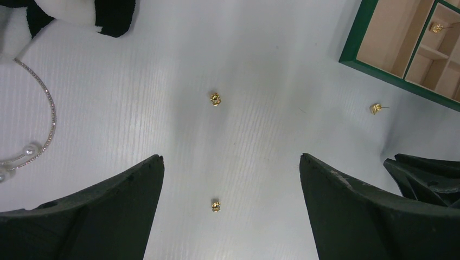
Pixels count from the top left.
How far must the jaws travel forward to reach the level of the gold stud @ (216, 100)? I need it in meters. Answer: 0.096 meters
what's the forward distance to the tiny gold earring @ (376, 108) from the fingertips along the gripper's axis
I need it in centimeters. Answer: 11.4 centimeters
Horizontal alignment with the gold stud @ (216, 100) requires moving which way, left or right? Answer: left
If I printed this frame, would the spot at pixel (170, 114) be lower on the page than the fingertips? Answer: no
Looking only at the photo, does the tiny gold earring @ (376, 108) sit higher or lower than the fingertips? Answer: higher
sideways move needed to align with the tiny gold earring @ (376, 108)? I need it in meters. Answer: right: 0.171 meters
